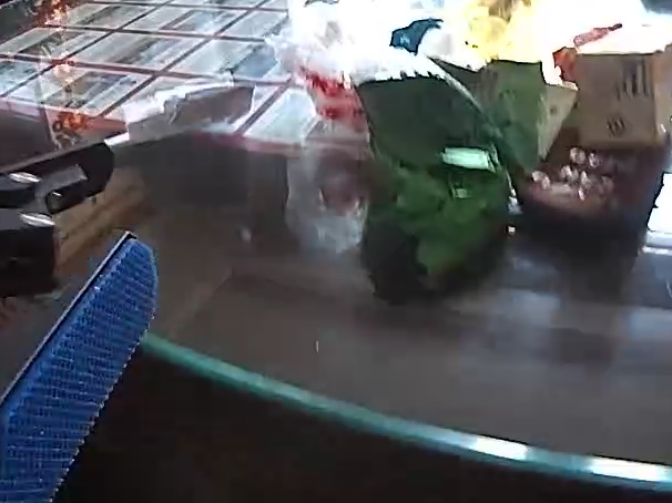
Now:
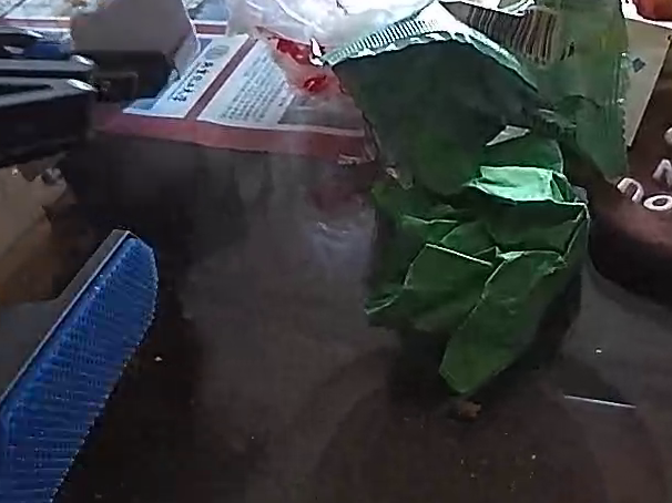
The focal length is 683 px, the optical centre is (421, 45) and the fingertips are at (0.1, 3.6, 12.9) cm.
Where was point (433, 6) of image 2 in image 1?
[421, 58]
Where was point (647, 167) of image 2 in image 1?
[554, 169]
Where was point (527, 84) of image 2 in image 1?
[478, 110]
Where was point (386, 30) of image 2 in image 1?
[392, 67]
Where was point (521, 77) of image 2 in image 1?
[475, 105]
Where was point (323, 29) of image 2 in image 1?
[348, 68]
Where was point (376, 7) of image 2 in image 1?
[383, 59]
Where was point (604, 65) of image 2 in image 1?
[527, 104]
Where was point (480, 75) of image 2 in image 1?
[449, 103]
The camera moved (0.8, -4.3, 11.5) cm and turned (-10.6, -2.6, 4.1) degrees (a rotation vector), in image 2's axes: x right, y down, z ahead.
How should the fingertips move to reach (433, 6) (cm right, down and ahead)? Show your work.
Same point in image 1: (421, 58)
Lens distortion: small
Without the rotation = (421, 58) rotated by (10.6, 2.6, -4.1) degrees = (449, -71)
Disparity in y = -71 - 6 = -77 px
Pixels from centre = -71 - 45 = -116 px
Depth = (focal length * move down - pixels from centre * move ahead) / disparity = (683 * (-4.3) - (-116) * 11.5) / (-77) = (-2936.9 - (-1334)) / (-77) = -1602.9 / (-77) = 20.8 cm
Right of the camera = (x - centre x) * depth / focal length = (433 - 421) * 20.8 / 683 = 0.4 cm
Down from the camera = (y - centre y) * depth / focal length = (6 - 45) * 20.8 / 683 = -1.2 cm
From the fingertips = (right, down, depth) - fingertips = (0.4, -1.2, 20.8) - (0.1, 3.6, 12.9) = (0.3, -4.8, 7.9) cm
Between the fingers? no
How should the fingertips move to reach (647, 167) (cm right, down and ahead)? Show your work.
Same point in image 1: (554, 169)
Lens distortion: small
Without the rotation = (554, 169) rotated by (10.6, 2.6, -4.1) degrees = (588, 31)
Disparity in y = 31 - 167 = -136 px
Pixels from centre = 31 - 45 = -14 px
Depth = (focal length * move down - pixels from centre * move ahead) / disparity = (683 * (-4.3) - (-14) * 11.5) / (-136) = (-2936.9 - (-161)) / (-136) = -2775.9 / (-136) = 20.4 cm
Right of the camera ~ 7.1 cm
Down from the camera ~ 3.9 cm
From the fingertips = (right, down, depth) - fingertips = (7.1, 3.9, 20.4) - (0.1, 3.6, 12.9) = (7.0, 0.3, 7.5) cm
Between the fingers? no
